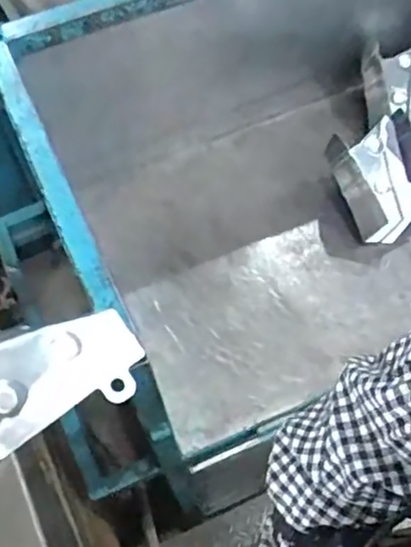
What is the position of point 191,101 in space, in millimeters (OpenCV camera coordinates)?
(-28, -364, 1375)

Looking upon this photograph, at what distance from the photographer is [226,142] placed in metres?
1.432

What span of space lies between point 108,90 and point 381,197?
58.2cm

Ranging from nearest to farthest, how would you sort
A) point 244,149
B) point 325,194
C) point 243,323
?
point 243,323 < point 325,194 < point 244,149

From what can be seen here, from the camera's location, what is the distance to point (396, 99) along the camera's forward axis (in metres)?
1.338

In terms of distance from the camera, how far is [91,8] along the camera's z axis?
3.422 ft

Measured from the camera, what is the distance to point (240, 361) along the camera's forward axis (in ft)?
3.694

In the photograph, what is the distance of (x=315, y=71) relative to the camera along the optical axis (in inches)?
58.24

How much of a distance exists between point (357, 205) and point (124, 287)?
0.479 m

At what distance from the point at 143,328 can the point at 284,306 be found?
0.881 ft

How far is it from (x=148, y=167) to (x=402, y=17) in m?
0.646

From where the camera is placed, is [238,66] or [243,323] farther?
[238,66]

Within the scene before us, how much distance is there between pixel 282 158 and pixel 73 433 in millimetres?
760

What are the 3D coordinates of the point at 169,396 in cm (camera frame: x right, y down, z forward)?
(-6.4, 22.0, 109.8)

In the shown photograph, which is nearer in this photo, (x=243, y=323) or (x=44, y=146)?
(x=44, y=146)

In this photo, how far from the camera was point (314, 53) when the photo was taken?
1.426 m

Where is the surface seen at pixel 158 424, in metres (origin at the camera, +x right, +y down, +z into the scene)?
(-0.066, 0.213, 0.864)

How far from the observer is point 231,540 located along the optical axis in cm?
125.7

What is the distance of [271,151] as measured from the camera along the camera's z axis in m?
1.417

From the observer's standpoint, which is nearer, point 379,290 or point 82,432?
point 82,432

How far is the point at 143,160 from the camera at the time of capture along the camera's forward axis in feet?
4.593

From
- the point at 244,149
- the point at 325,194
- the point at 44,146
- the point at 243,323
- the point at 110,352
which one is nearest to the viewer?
the point at 110,352

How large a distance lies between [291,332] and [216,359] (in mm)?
151
